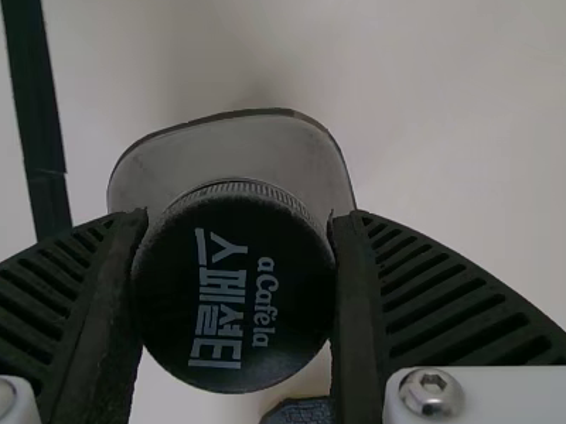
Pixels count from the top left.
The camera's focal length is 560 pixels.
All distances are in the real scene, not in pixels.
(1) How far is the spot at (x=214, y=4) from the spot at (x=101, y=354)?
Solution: 209 mm
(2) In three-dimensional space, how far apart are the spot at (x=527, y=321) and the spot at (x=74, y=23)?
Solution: 238 mm
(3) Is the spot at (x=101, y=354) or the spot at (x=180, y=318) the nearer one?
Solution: the spot at (x=101, y=354)
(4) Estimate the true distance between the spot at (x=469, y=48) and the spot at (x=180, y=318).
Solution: 216 mm
